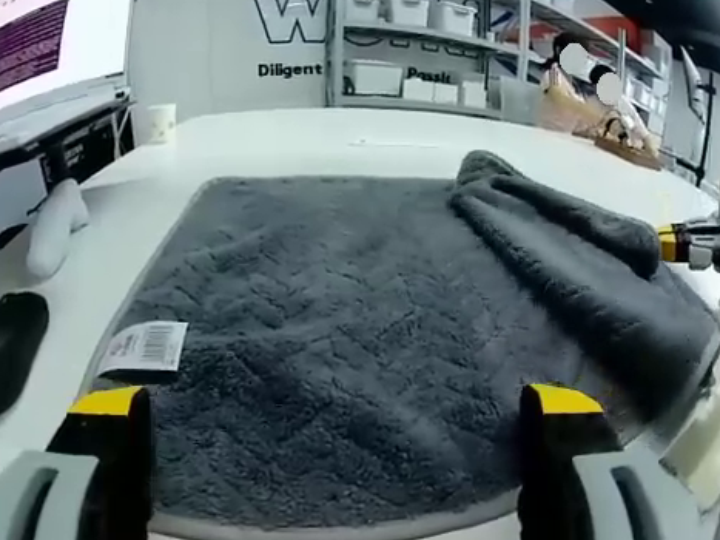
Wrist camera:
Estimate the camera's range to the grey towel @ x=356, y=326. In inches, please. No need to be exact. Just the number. 7
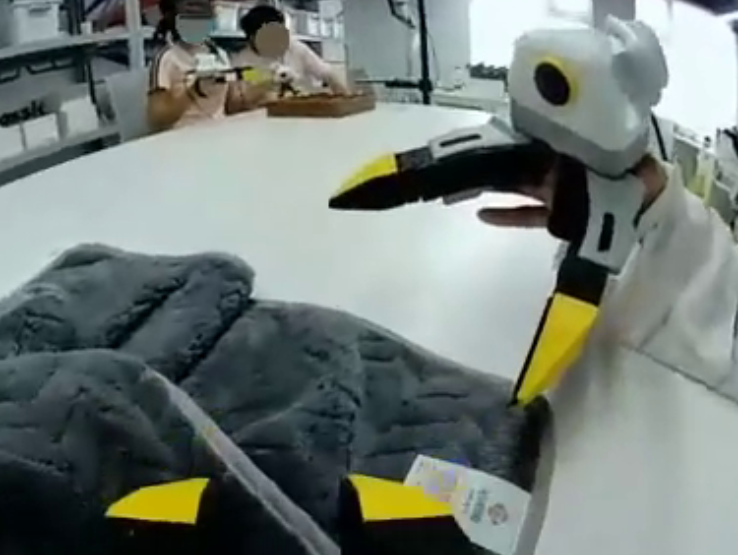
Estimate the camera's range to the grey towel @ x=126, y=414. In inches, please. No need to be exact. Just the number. 5
